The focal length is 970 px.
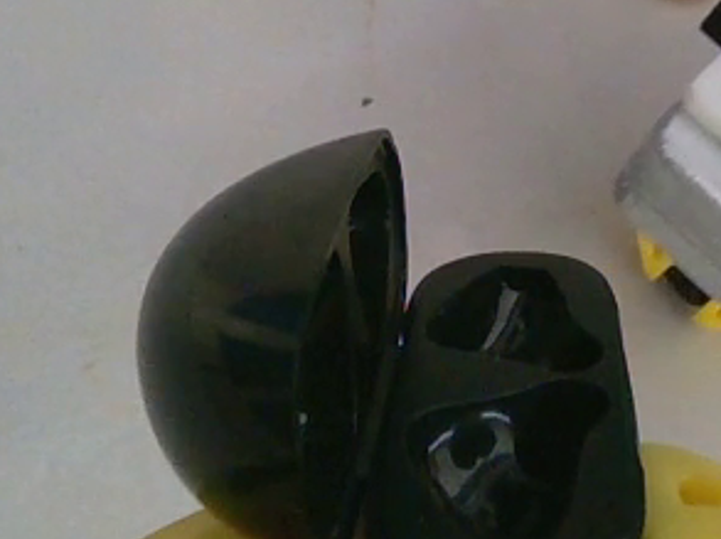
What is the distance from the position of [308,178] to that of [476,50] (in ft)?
0.773

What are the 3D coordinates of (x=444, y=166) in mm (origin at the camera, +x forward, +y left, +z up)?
(282, -25, 30)

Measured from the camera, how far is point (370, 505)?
0.073 m

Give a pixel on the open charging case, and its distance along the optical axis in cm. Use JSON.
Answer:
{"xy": [503, 471], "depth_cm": 7.8}

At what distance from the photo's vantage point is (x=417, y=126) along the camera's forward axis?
0.936 ft

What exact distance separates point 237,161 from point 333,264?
0.628 feet

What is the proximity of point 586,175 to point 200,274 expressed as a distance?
0.787ft

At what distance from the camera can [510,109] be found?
0.299 meters

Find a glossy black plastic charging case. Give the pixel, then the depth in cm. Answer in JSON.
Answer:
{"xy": [451, 417], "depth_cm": 7.9}

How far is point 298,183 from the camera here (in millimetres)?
82

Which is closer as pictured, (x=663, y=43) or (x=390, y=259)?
(x=390, y=259)

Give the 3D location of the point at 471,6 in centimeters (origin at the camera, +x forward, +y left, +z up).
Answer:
(31.5, -3.7, 8.8)

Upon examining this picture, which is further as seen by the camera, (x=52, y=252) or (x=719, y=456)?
(x=719, y=456)

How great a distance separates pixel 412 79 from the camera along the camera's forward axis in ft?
0.961

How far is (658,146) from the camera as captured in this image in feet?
0.553

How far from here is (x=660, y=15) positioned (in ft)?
1.119

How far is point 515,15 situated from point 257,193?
0.844ft

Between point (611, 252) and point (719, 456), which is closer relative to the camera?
point (719, 456)

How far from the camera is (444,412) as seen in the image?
0.079 metres
